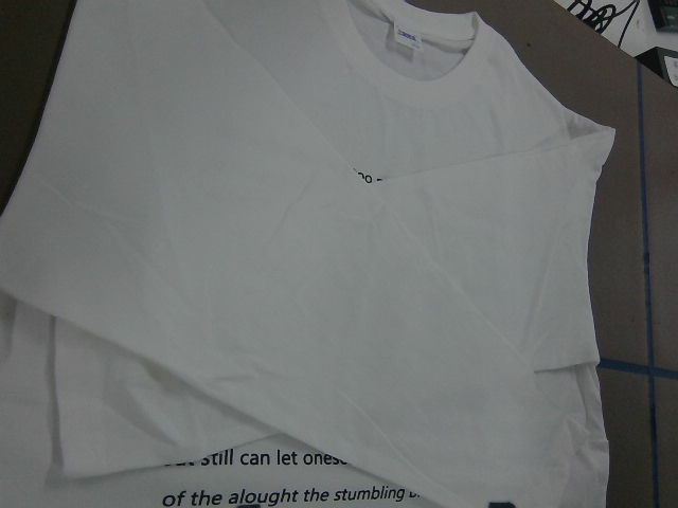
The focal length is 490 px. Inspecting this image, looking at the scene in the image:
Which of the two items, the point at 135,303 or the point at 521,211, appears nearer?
the point at 135,303

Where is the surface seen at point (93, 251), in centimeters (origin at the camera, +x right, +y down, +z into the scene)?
(-13.7, -0.3, 27.6)

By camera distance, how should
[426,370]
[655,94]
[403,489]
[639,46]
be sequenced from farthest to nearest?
1. [639,46]
2. [655,94]
3. [426,370]
4. [403,489]

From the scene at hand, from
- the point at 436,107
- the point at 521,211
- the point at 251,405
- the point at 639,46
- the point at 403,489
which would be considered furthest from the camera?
the point at 639,46

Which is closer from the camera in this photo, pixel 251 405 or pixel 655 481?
pixel 251 405

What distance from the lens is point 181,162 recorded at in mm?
310

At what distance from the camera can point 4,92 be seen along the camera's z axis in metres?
0.27

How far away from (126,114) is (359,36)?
0.667 ft

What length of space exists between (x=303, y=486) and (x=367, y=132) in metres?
0.26

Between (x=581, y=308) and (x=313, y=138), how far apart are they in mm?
318

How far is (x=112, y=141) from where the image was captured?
291 mm

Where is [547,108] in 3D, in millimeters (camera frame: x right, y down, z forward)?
(220, -158, 522)

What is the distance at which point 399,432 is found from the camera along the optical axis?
1.177 ft

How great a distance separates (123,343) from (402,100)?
0.29 meters

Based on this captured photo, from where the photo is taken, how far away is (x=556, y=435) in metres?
0.45

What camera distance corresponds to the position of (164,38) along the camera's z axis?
1.041 ft

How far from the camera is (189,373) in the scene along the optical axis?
29.0 centimetres

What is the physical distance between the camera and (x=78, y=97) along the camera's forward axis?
285 mm

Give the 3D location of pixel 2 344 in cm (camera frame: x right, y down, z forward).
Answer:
(-16.9, 4.4, 24.7)

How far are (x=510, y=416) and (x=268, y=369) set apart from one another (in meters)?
0.23

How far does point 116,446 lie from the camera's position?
26.3cm

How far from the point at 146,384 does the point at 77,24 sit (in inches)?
8.48
